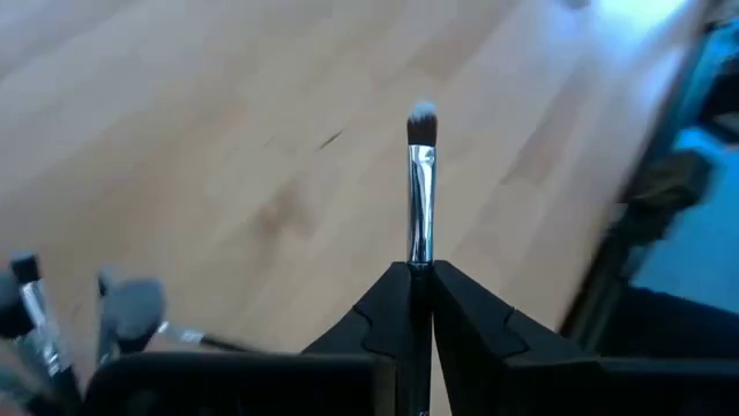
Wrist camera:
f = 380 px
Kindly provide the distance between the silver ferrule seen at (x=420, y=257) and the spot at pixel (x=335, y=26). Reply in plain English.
That's roughly 13.4 in.
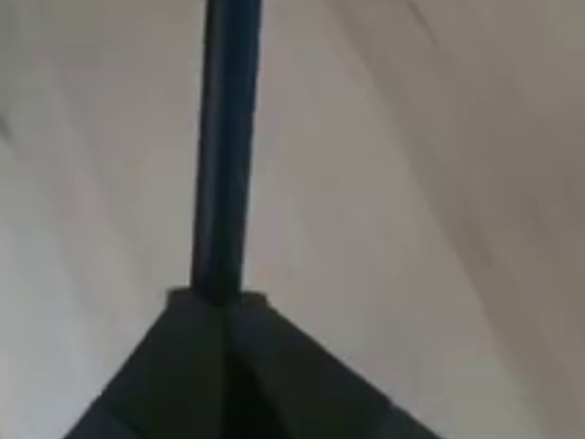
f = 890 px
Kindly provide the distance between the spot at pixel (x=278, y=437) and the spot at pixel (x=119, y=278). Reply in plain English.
That's roughly 3.2 in.
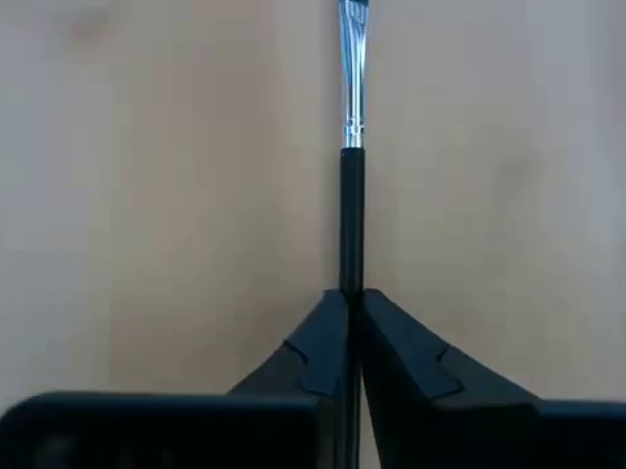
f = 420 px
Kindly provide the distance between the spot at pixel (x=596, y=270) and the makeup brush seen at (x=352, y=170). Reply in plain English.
That's roughly 2.7 in.
